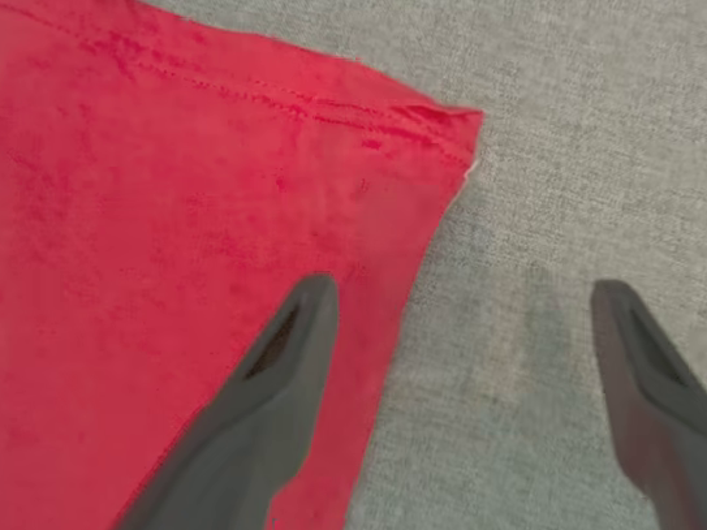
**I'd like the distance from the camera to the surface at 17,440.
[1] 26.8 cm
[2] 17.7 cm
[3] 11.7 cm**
2

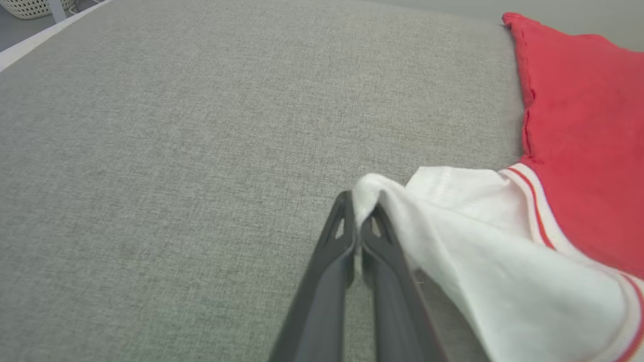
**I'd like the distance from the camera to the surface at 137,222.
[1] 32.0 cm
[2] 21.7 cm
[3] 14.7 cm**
3

